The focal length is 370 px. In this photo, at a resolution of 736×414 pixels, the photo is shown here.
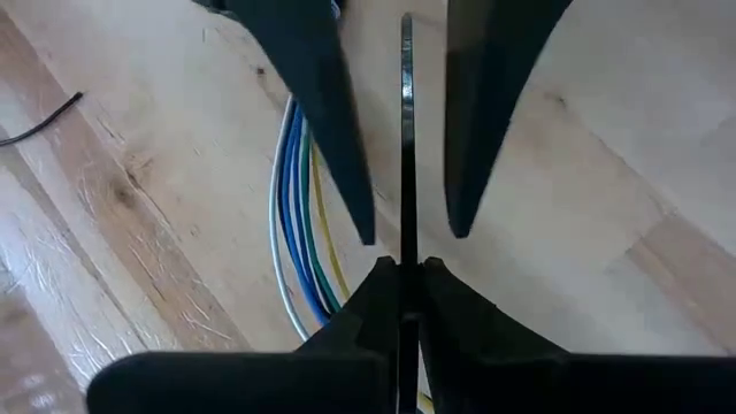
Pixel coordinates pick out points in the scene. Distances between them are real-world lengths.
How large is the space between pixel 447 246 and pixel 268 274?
0.085 m

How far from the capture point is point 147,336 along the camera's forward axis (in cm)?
18.7

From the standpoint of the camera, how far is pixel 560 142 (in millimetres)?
158

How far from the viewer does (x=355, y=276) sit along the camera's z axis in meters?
0.169

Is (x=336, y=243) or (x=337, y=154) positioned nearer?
(x=337, y=154)

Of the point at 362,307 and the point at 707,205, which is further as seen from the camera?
the point at 707,205

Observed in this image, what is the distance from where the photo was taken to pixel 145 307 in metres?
0.188

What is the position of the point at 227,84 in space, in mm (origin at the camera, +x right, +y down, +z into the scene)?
(-74, -65, 192)

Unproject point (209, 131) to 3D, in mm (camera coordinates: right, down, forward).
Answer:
(-83, -40, 191)

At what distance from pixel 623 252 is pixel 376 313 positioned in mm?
129

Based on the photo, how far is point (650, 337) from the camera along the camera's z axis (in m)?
0.145

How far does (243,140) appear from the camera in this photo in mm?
187

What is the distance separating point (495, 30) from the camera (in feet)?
0.246

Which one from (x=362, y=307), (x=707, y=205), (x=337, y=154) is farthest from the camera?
(x=707, y=205)

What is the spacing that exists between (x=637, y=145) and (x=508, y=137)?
5.1 cm

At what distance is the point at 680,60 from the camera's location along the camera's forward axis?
0.500 ft

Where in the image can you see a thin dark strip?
(405, 137)

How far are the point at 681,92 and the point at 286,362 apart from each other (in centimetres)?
18.9
